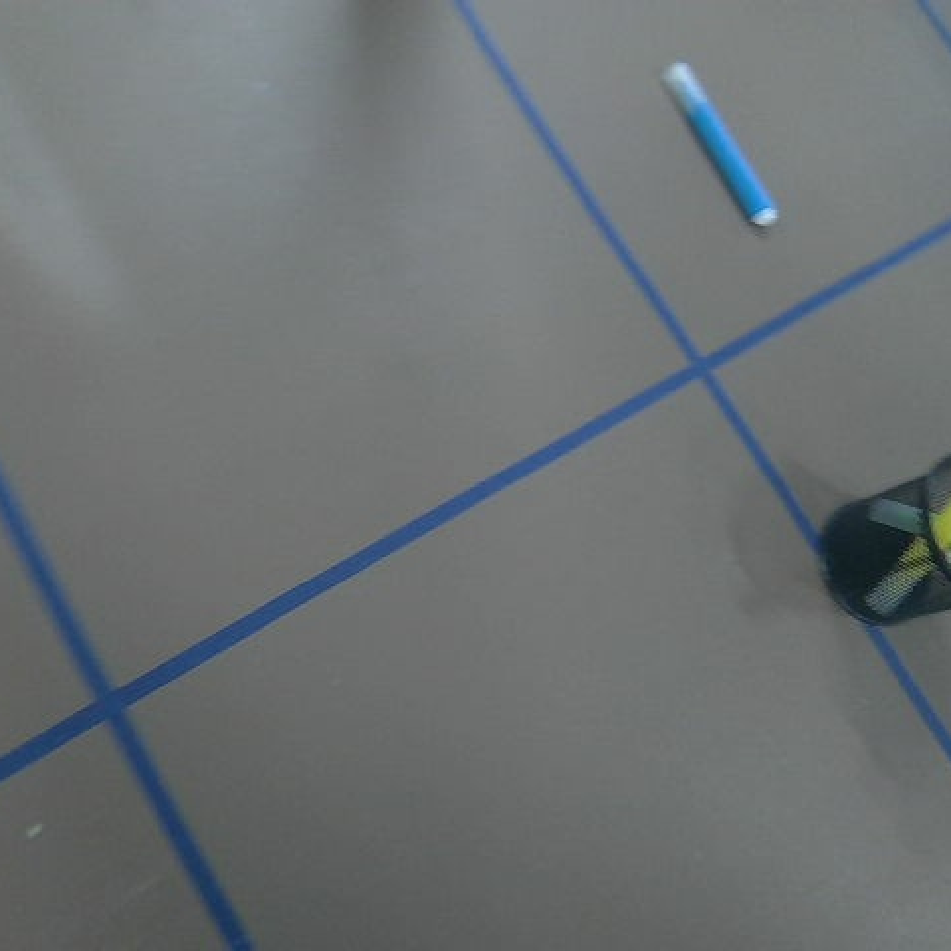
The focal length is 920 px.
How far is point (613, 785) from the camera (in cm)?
50.2
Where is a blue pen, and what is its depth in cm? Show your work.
Pixel: (680, 80)
Endpoints: (672, 68), (768, 222)
Apparent span = sqrt((768 - 672)**2 + (222 - 68)**2) = 181 px
Actual span ~ 13.4 cm
Distance = focal length * actual span / apparent span = 920 * 13.4 / 181 = 68.1 cm
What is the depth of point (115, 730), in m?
0.447
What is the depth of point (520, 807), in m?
0.486
